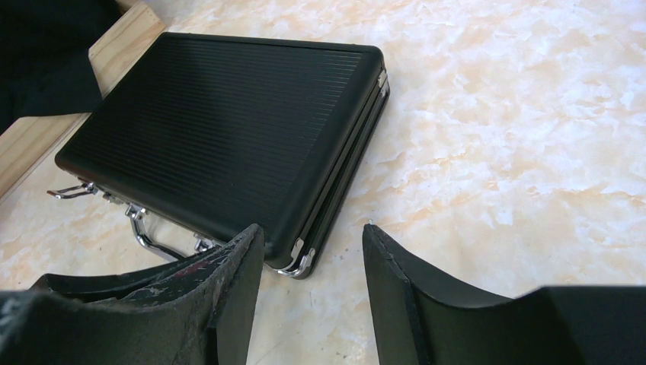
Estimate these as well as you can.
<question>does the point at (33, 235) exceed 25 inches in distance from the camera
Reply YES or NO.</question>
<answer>NO</answer>
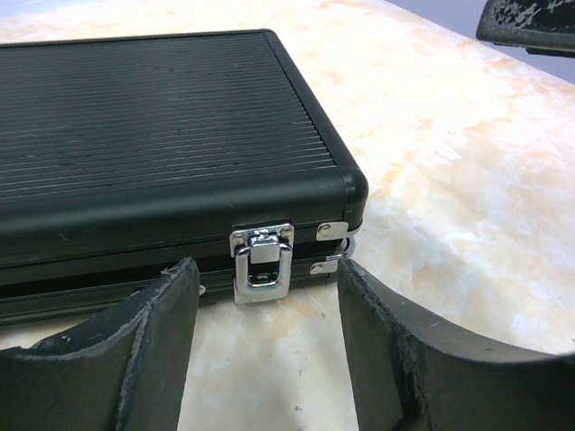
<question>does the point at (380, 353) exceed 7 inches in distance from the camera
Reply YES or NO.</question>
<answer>NO</answer>
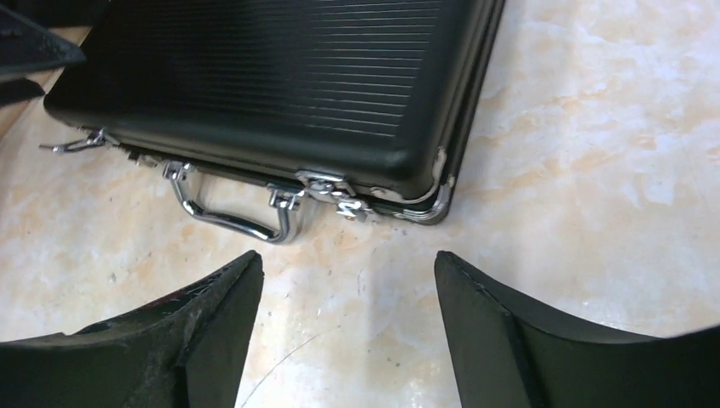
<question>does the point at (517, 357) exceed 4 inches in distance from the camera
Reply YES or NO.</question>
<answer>NO</answer>
